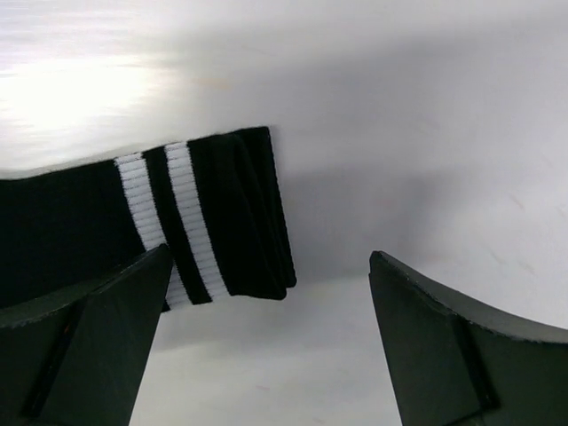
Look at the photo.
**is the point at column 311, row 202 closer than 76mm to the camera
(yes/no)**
No

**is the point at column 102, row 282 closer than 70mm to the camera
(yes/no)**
No

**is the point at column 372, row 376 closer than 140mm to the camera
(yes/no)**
No

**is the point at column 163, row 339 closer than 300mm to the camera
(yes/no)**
Yes

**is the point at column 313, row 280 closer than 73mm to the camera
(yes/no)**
No

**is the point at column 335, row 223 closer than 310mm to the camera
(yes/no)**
Yes

